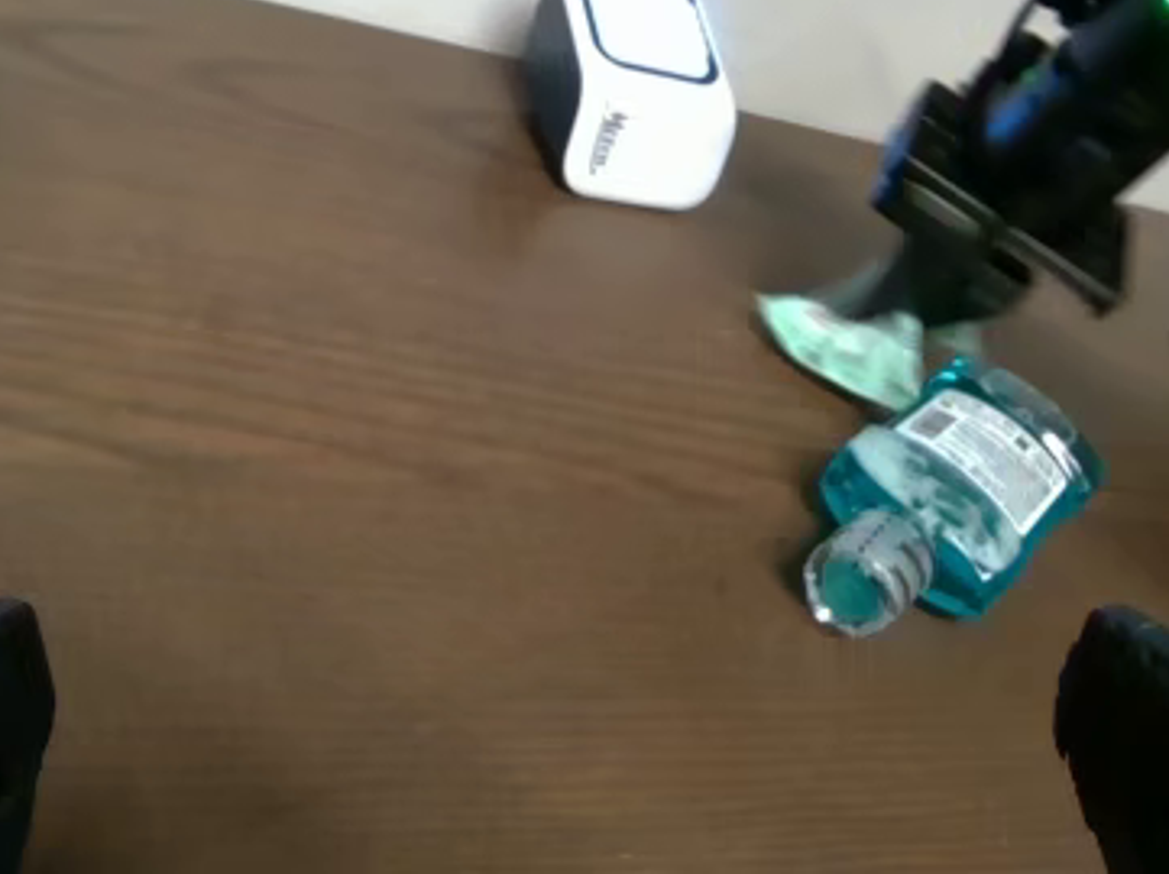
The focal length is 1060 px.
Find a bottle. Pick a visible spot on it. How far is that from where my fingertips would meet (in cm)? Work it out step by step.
Where the fingertips would meet: pixel (538, 665), depth ≈ 9.5 cm
Bottle: pixel (953, 483), depth ≈ 36.5 cm
Ahead = object depth − fingertip depth = 36.5 − 9.5 = 27.0 cm
Right of the fingertips ≈ 14.2 cm
Down from the fingertips ≈ 3.3 cm
Straight-line distance = √(ahead² + right² + down²) = √(27.0² + 14.2² + 3.3²) = 30.7 cm
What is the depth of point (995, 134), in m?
0.390
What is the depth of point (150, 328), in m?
0.339
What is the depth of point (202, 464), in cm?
30.4
